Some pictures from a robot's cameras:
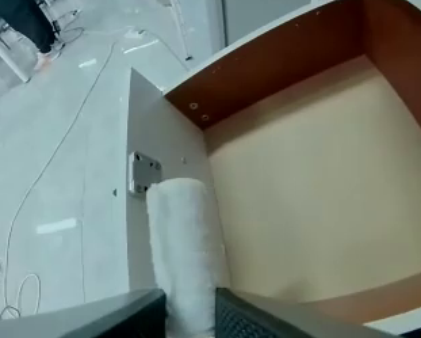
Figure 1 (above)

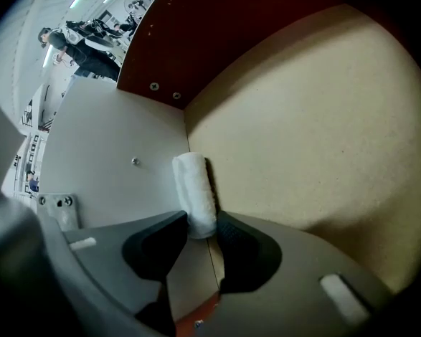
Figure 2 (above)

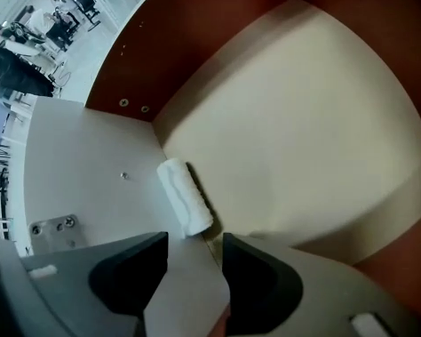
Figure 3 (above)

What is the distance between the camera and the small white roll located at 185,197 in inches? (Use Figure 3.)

5.2

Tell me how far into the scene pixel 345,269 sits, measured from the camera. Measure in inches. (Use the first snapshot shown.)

6.8

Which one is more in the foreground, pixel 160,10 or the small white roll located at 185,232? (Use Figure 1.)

small white roll located at 185,232

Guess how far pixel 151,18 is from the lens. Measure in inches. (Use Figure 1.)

60.8

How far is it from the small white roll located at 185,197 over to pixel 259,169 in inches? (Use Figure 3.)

3.0

